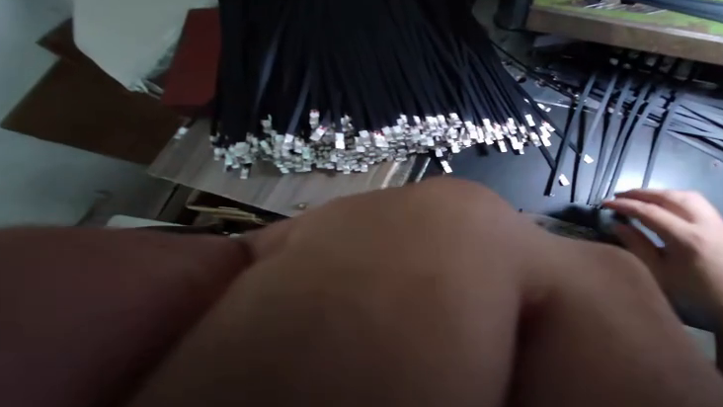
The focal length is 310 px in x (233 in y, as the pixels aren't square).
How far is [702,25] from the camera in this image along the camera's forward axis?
0.537 feet

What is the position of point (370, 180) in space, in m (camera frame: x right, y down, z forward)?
(0.013, -0.034, 0.349)

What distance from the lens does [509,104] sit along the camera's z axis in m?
0.30

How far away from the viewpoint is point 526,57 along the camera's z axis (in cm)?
32.5

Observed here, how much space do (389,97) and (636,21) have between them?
0.21 meters

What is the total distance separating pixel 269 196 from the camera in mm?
384

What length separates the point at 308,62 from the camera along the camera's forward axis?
0.965 feet

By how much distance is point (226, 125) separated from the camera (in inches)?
13.91

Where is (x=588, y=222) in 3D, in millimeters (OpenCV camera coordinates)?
(233, 27, 269)

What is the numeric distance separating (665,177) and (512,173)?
165mm

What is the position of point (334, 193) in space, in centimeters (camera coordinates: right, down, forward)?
(-2.5, -1.5, 35.8)

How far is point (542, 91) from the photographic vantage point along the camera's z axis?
313mm

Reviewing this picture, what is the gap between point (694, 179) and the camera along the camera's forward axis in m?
0.24

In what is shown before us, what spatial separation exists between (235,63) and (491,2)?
32.3 centimetres

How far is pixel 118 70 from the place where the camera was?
0.69 m
